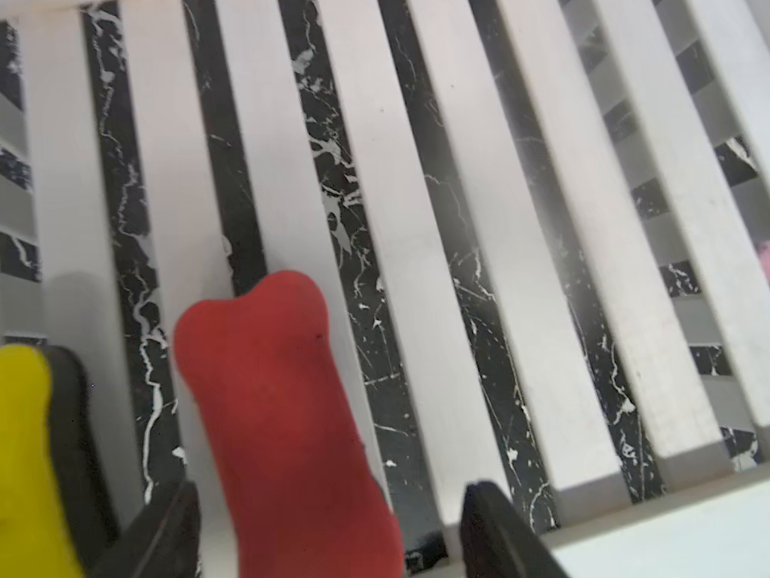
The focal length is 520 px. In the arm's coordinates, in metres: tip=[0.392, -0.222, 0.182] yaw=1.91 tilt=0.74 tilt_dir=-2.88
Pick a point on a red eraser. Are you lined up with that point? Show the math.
Red eraser: pixel (306, 502)
Spot straight below the gripper: (329, 488)
Offset right in the image ≈ -0.005 m
Offset up in the image ≈ -0.002 m
Image right, in the arm's axes = (cos(yaw), sin(yaw)) = (cos(1.91), sin(1.91)) = (-0.333, 0.943)
Image up, in the arm's axes = (-sin(yaw), cos(yaw)) = (-0.943, -0.333)
Move = offset right · image right + offset up · image up = -0.005 · (-0.333, 0.943) + (-0.002) · (-0.943, -0.333) = (0.004, -0.004) m
Target = tip + move = (0.392, -0.222) + (0.004, -0.004) = (0.396, -0.226) m
Distance to move = √(0.004² + (-0.004)²) = 0.006 m
Lined up (within 0.02 m)? 0.006 < 0.02, so yes
